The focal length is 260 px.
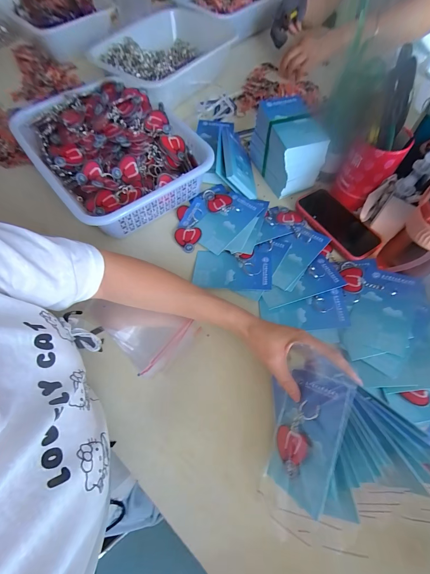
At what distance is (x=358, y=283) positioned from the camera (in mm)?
417

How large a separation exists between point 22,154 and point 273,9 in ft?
2.69

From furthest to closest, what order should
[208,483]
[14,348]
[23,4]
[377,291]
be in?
[23,4] > [377,291] > [208,483] > [14,348]

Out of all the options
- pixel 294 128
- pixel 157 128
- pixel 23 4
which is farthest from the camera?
pixel 23 4

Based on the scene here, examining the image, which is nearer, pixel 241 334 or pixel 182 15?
pixel 241 334

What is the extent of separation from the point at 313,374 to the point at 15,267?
0.34m

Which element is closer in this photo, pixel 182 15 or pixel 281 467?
pixel 281 467

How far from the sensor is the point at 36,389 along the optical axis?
0.772ft

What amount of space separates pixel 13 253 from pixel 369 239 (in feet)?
1.81

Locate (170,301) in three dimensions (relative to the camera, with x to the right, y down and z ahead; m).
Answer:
(-0.060, 0.024, 0.364)

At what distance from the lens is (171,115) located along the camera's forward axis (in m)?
0.57

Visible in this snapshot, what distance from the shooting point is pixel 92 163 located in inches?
20.40

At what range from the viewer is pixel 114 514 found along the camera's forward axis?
0.43 meters

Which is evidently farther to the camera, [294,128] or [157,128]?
[157,128]

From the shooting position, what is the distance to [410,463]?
243mm

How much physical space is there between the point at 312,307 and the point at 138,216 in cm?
34.1

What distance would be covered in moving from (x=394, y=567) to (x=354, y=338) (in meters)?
0.27

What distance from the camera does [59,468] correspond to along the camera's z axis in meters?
0.22

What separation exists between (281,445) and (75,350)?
0.27m

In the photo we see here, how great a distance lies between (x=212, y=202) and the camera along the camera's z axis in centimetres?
53.5

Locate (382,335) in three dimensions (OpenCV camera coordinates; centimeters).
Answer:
(24.8, 7.3, 36.3)

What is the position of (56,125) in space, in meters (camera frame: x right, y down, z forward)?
(-0.318, -0.320, 0.570)

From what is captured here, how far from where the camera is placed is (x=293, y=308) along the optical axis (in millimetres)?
415
